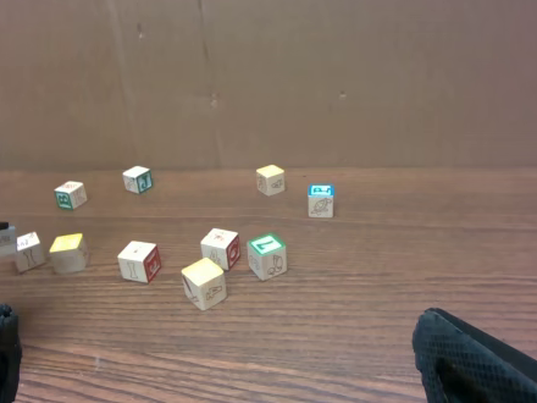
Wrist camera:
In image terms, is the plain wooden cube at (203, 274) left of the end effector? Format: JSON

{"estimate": true}

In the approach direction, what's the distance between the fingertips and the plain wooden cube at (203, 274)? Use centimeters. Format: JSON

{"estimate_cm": 22}

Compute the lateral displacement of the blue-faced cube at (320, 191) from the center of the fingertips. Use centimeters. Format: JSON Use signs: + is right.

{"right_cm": 11}

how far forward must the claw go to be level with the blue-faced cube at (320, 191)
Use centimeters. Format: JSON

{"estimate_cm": 36}

